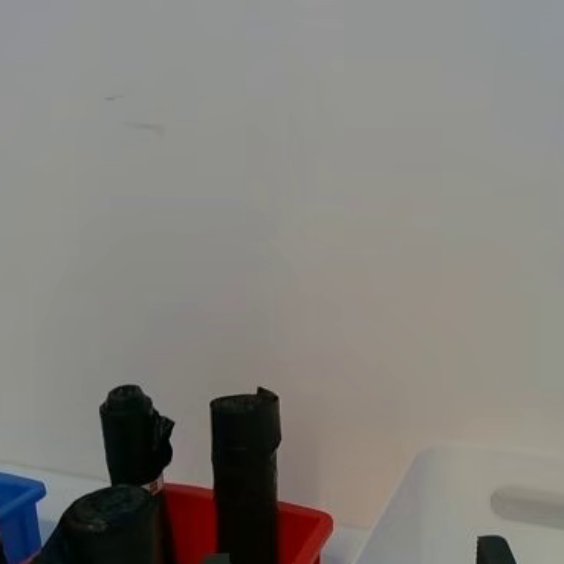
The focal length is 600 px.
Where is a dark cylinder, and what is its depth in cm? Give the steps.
Pixel: (246, 436)
Edge pixels: (214, 499), (275, 499)
Size in the image = 275 - 214 = 61 px
Physical size: about 4.3 cm
Depth = focal length * physical size / size in the image = 600 * 4.3 / 61 = 42.3 cm
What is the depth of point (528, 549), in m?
0.470
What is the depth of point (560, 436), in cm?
48.1
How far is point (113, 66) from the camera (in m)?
0.499
